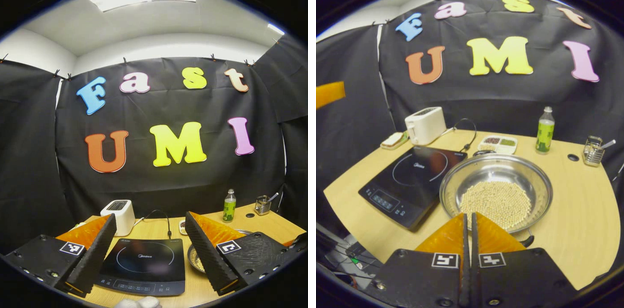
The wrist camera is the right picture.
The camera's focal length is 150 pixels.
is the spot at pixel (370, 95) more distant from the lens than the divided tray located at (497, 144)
Yes

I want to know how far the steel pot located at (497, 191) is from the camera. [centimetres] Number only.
38

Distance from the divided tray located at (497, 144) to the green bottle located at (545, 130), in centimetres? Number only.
22

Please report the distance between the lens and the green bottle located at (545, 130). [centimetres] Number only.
48

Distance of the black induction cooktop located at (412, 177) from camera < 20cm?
No

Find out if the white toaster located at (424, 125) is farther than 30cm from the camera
Yes

